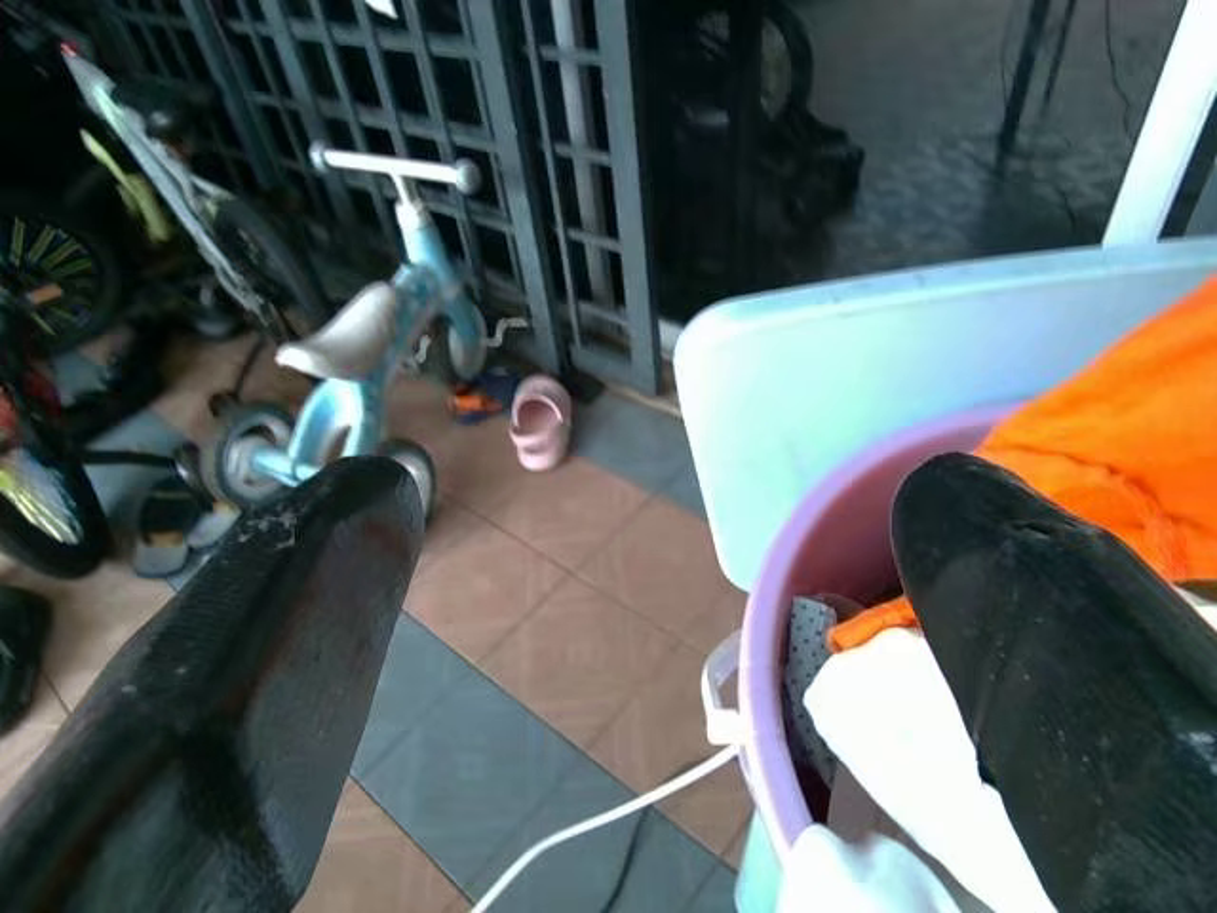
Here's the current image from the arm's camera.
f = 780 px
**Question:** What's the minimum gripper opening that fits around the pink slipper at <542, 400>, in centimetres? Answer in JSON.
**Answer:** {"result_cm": 9.4}

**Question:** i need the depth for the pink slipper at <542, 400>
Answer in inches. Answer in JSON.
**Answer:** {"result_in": 49.1}

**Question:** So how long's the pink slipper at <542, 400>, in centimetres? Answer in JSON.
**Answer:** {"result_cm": 15.9}

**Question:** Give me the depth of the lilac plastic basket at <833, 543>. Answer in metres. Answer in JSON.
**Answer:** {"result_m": 0.348}

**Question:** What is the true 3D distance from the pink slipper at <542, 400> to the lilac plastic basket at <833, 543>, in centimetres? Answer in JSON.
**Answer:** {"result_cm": 93.2}

